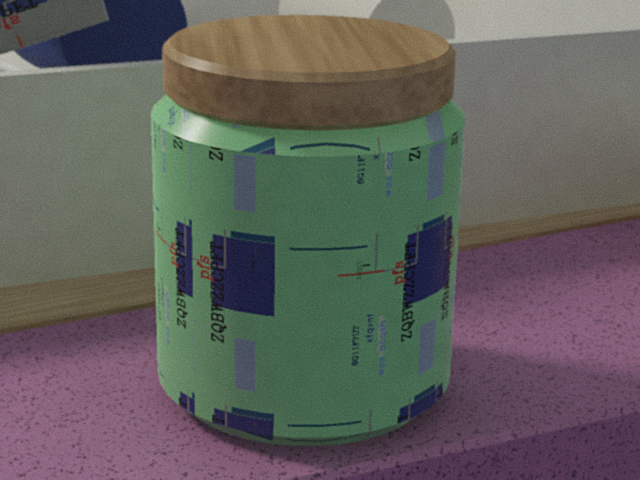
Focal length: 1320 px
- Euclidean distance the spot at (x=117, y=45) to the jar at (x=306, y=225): 33.1cm
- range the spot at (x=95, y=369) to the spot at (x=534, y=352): 13.9cm
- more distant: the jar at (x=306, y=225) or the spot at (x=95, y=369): the spot at (x=95, y=369)
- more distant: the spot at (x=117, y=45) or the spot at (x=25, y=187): the spot at (x=117, y=45)
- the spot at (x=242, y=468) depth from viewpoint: 35.1cm
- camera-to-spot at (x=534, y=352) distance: 42.3cm
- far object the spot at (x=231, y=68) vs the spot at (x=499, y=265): the spot at (x=499, y=265)
